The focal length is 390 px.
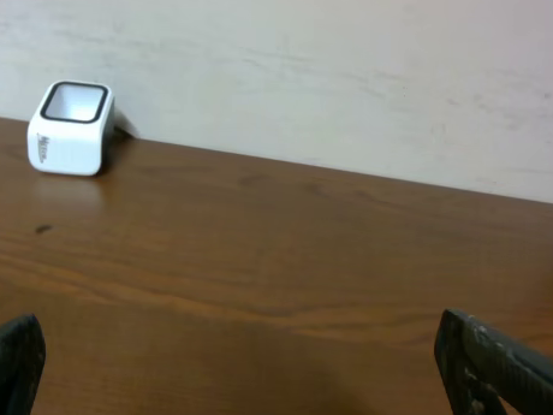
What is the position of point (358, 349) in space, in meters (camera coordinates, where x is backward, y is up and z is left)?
(-0.319, -0.113, -0.064)

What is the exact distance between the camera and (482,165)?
2.016ft

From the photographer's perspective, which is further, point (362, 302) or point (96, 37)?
point (96, 37)

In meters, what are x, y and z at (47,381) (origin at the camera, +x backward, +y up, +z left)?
(-0.238, -0.114, 0.149)

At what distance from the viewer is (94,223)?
390 millimetres

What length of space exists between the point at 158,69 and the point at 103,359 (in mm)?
415

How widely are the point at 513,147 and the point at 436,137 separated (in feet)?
0.366

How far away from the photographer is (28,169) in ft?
1.493

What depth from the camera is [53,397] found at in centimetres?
23.1

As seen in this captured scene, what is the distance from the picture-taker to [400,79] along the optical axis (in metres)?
0.551

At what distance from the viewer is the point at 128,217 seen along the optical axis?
1.345 feet

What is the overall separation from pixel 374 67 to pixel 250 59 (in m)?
0.168

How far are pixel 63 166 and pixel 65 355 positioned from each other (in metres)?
0.274

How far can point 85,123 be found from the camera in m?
0.444

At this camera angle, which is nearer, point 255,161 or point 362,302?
point 362,302

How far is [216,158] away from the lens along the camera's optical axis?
577 millimetres

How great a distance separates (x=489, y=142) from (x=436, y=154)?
2.85 inches

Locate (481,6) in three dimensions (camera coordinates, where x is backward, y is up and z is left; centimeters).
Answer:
(-51.0, 25.0, -25.3)

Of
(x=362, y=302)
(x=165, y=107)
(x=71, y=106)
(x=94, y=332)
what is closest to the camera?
(x=94, y=332)

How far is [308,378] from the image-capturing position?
11.24 inches

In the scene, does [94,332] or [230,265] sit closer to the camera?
[94,332]

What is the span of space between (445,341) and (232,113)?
0.516 metres

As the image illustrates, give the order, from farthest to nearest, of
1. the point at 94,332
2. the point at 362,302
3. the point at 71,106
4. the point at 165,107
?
the point at 165,107
the point at 71,106
the point at 362,302
the point at 94,332
